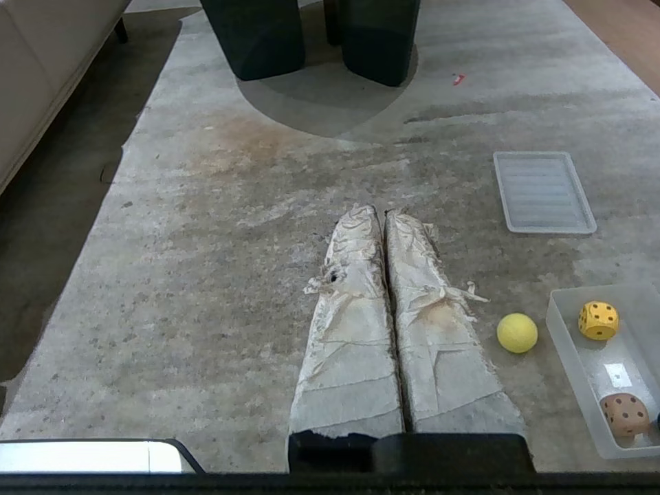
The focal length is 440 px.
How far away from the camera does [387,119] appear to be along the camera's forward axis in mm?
1263

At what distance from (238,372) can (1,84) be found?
0.84 metres

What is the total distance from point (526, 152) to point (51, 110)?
48.48 inches

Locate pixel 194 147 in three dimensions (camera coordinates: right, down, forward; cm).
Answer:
(-38.6, -28.4, 126.3)

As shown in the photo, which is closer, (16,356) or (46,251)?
(16,356)

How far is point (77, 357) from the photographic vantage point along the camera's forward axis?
0.85 metres

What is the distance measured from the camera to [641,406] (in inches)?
24.85

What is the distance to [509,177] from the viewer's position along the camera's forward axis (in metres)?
1.05

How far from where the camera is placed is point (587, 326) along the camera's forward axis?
0.74 m

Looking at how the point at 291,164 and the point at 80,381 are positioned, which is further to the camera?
the point at 291,164

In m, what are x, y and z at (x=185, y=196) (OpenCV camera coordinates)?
(-0.367, -0.127, 1.127)

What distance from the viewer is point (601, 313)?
0.74 metres

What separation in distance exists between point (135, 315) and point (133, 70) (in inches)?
43.45

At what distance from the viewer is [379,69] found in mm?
1358

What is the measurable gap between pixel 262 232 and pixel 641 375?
780 mm

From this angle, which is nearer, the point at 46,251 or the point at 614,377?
the point at 614,377

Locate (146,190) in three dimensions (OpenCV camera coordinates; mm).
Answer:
(-478, -149, 1158)

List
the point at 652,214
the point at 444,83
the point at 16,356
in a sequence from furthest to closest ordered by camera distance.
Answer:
the point at 444,83 > the point at 652,214 > the point at 16,356

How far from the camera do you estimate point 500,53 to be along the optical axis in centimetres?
145.2

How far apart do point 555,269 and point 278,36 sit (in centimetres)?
106.6

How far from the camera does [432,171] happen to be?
1096 mm

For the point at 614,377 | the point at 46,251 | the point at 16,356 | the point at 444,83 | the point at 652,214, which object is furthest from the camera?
the point at 444,83

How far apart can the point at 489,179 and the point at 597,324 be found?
0.45 m
